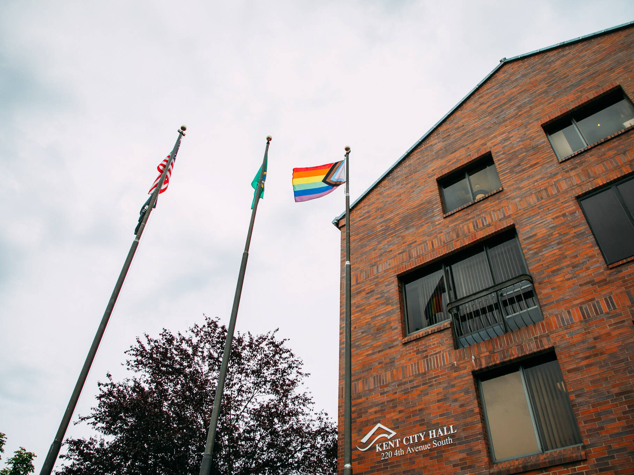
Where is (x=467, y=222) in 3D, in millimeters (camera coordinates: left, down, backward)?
(-3887, -381, -11201)

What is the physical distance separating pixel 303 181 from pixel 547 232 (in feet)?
21.5

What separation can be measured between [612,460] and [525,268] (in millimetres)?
4147

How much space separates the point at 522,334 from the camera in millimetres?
8622

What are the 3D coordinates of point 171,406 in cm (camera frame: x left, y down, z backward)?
(668, 780, -2055)

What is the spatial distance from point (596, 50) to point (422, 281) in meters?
7.72

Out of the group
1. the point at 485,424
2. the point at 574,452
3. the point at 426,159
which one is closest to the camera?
the point at 574,452

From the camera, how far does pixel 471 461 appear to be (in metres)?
7.94

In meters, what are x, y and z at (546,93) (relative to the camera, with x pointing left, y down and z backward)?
(-6.30, -3.97, -11.86)

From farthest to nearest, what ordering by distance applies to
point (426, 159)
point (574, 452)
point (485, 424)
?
point (426, 159) → point (485, 424) → point (574, 452)

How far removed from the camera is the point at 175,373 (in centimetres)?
2205

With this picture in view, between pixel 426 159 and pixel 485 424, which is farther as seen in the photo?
pixel 426 159

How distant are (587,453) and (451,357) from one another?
310 centimetres

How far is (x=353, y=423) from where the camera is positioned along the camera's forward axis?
10297mm

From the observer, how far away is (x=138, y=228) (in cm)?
1119

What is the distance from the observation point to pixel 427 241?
38.8ft

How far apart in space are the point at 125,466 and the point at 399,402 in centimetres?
1504

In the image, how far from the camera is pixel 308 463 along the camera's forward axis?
21.7 m

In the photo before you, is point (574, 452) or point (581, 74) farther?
point (581, 74)

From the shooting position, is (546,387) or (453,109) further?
(453,109)

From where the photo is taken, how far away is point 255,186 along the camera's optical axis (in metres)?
13.0

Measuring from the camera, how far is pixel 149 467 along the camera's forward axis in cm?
1910

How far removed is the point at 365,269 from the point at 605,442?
7302 mm
